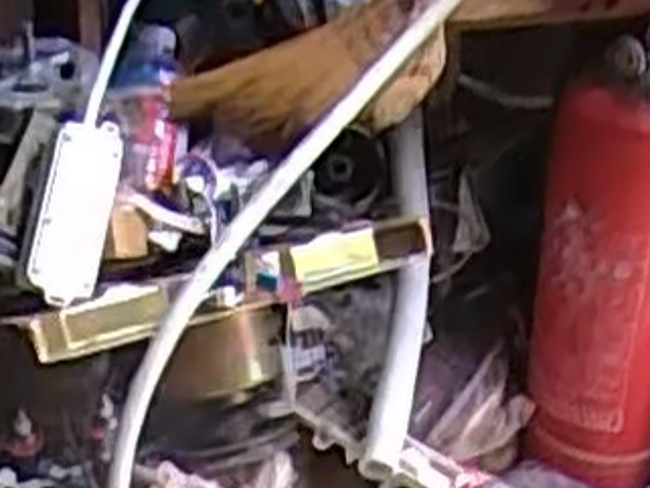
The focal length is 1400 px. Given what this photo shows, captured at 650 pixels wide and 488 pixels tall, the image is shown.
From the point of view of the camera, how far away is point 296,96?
4.153 feet

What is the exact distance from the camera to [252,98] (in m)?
1.274

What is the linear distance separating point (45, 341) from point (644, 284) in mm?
523

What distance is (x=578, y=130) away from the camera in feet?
4.347

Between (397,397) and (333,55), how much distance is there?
31.9 centimetres

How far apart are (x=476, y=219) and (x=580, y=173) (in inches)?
6.53

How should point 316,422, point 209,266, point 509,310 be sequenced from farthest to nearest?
point 509,310 → point 316,422 → point 209,266

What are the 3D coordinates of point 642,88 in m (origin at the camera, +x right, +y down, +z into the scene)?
(0.287, -0.141, 1.251)

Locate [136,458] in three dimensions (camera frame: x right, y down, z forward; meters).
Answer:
(-0.157, 0.180, 1.190)

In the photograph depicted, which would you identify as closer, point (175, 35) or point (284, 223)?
point (284, 223)

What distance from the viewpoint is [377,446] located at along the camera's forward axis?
1183 mm

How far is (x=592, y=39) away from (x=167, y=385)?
0.495m

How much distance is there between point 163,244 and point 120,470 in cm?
18.6

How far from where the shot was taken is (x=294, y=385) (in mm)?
1237

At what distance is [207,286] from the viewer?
43.72 inches

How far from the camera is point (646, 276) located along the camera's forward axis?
48.41 inches

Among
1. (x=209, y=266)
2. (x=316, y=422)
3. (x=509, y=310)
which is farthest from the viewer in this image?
(x=509, y=310)

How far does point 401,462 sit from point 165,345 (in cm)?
23.5

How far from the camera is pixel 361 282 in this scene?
122.4cm

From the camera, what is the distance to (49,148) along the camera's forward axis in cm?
111.5

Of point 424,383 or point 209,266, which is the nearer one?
point 209,266

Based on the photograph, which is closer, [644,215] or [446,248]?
[644,215]

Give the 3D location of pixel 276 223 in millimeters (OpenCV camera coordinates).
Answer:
(-41, -17, 1207)
